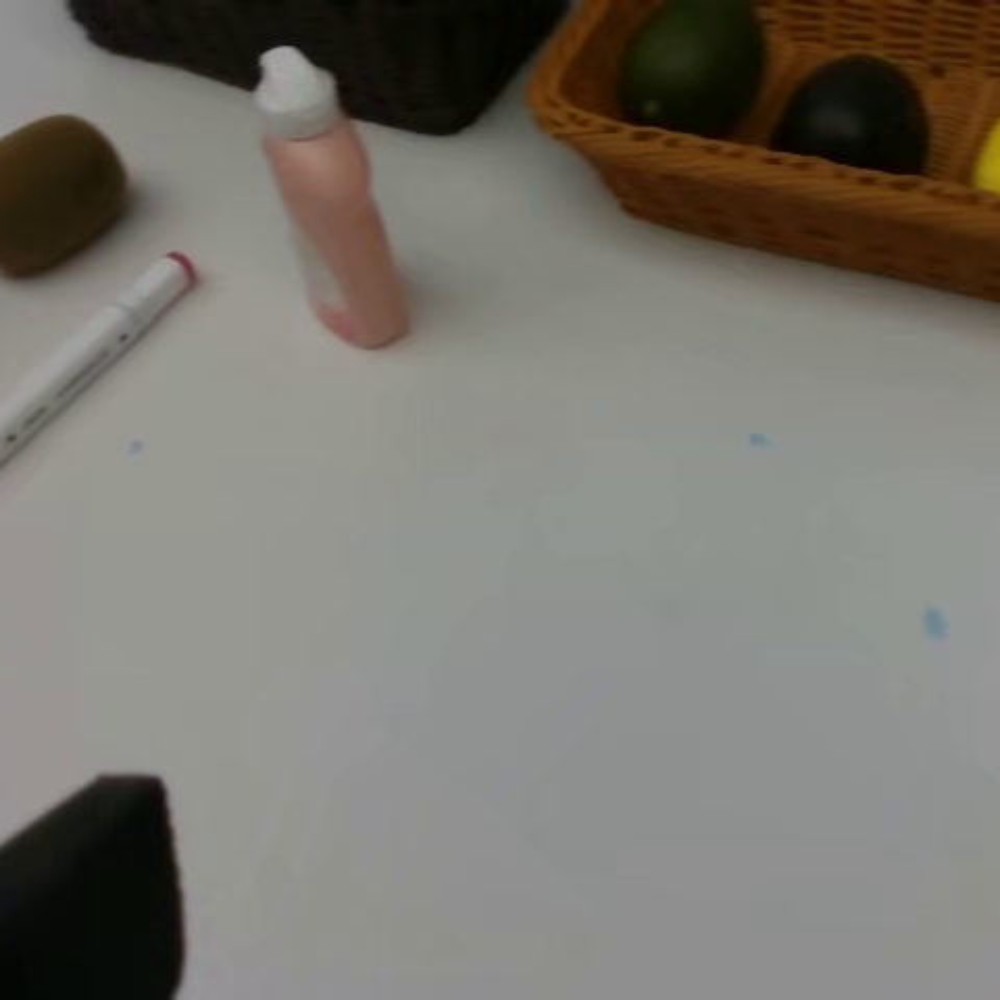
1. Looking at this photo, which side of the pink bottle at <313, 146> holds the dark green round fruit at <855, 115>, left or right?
Right.
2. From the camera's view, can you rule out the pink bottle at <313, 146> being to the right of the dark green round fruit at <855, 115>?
Yes.
